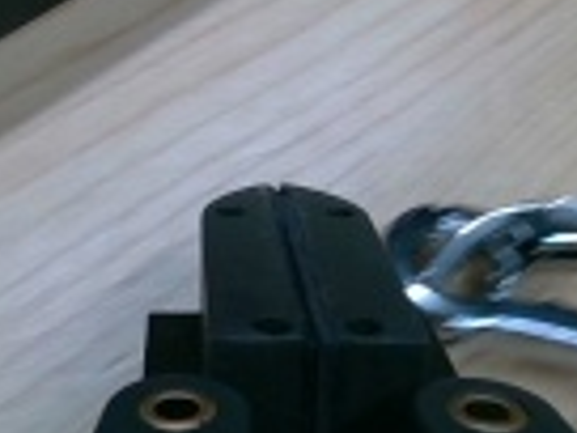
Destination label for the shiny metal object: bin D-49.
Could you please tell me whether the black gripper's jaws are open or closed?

They are closed

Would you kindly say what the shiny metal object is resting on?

A light wooden surface

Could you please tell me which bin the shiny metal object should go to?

Bin D-49

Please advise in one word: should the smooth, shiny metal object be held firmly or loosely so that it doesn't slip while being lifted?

Firmly

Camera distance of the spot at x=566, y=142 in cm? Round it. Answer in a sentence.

I'd say 13 centimetres.

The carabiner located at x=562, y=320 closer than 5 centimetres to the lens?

no

